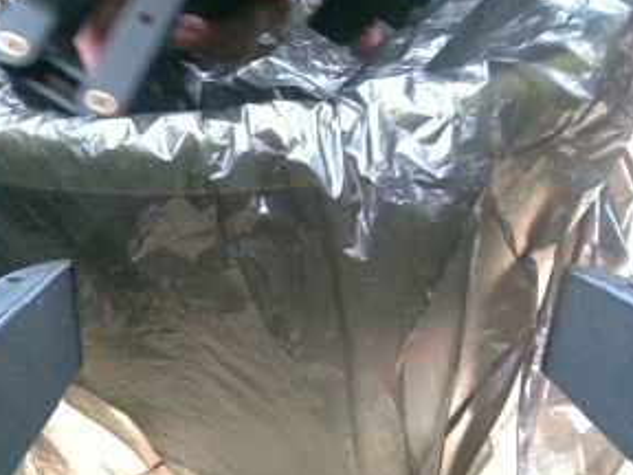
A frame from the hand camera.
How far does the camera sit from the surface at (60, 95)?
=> 10.8 centimetres
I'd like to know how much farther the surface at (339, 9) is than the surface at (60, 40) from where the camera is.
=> 4.5 centimetres
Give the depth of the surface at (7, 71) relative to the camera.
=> 10.5 centimetres
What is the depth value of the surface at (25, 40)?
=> 10.2 centimetres
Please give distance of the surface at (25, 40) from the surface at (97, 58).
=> 1.6 centimetres
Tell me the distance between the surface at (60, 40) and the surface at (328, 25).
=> 8.4 centimetres
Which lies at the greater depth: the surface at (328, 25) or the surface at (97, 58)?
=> The surface at (328, 25)
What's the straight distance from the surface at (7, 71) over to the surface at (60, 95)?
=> 1.3 centimetres
